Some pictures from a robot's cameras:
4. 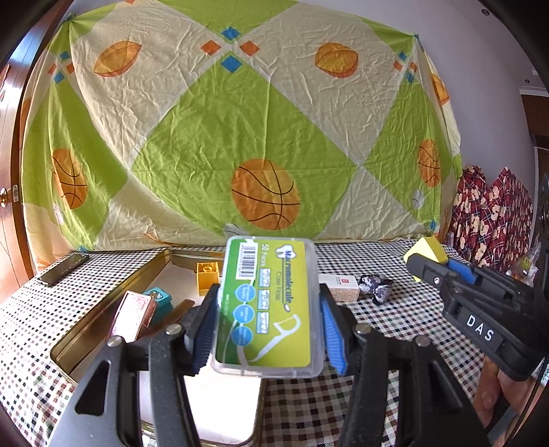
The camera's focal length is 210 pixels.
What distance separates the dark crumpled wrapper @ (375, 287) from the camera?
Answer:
0.279 metres
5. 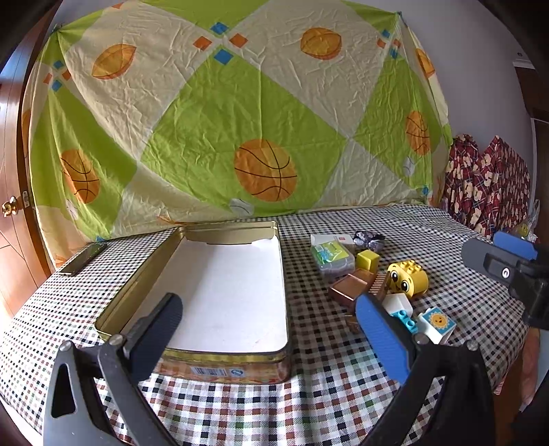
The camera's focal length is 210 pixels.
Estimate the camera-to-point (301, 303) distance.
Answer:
0.254 metres
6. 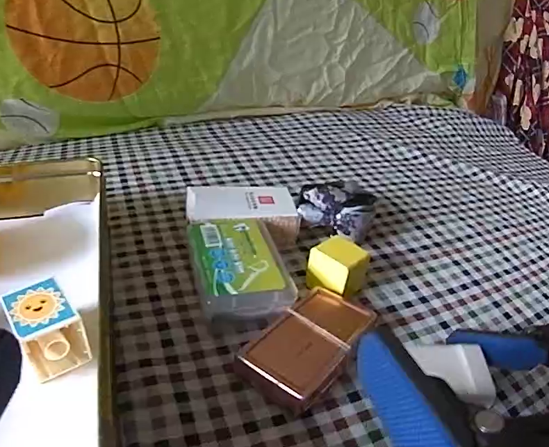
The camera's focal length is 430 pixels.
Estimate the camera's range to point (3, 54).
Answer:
0.317 metres
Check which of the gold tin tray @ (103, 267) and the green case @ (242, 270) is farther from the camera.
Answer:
the green case
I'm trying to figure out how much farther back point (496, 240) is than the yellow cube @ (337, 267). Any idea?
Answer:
0.095 metres
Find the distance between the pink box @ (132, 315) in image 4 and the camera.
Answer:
0.181 metres
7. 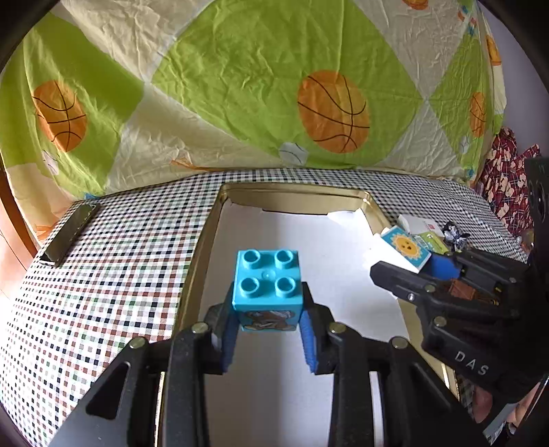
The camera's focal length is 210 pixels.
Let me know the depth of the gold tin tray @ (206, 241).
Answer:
0.204 metres
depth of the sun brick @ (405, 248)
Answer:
0.122 metres
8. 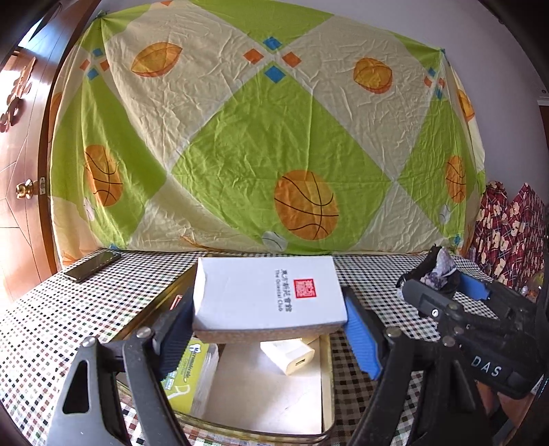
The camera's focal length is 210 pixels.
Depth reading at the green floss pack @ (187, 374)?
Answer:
0.129 metres
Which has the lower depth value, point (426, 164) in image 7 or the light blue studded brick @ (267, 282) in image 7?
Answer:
the light blue studded brick @ (267, 282) in image 7
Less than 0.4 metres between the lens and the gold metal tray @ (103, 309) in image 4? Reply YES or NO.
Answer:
YES
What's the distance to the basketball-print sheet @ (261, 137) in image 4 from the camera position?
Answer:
0.412 metres
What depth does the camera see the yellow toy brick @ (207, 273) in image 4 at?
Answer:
0.281 metres
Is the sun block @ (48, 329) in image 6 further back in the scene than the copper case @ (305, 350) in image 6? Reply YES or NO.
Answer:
NO
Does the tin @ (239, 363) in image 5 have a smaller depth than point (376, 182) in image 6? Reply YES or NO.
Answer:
YES
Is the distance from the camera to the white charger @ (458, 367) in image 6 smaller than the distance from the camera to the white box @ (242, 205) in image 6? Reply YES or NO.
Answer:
YES
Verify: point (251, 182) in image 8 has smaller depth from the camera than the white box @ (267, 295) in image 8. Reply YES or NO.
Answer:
NO
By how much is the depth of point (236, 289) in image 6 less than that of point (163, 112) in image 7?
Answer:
0.053 metres
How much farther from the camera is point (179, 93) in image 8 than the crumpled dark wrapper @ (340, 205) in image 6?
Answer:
0.073 metres
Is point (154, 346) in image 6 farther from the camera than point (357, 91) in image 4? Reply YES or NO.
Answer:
NO
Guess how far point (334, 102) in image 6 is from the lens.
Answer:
0.556 metres
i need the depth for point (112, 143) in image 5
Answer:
0.389 metres
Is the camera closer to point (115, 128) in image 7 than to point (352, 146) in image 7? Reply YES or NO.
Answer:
YES
